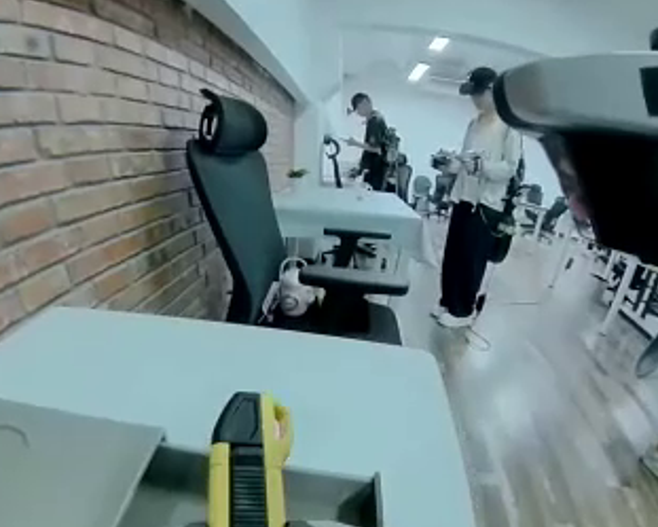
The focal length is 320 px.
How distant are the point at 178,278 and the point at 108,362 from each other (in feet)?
2.00

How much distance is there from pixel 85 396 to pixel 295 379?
220 mm

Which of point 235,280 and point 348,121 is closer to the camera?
point 235,280

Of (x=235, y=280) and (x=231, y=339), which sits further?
(x=235, y=280)

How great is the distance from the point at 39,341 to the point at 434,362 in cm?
52.2

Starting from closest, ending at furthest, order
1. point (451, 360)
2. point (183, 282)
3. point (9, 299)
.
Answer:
1. point (9, 299)
2. point (183, 282)
3. point (451, 360)

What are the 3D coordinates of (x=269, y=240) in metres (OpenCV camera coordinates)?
(-0.184, -0.078, 1.040)

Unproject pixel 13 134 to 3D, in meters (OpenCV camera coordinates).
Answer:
(-0.431, -0.235, 0.346)

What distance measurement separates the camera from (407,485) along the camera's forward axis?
0.20 meters

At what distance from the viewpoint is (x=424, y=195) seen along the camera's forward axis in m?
5.03

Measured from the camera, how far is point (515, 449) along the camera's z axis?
121.1 cm

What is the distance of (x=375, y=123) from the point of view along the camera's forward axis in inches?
136.06

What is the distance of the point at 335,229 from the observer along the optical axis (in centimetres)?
119.6

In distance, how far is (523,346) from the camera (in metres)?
2.13

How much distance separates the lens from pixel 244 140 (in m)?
0.90

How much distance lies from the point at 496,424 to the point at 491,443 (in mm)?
137

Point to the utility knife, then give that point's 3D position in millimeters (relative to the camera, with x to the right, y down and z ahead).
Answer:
(248, 460), at (-26, 69, 97)

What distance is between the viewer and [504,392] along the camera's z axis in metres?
1.59
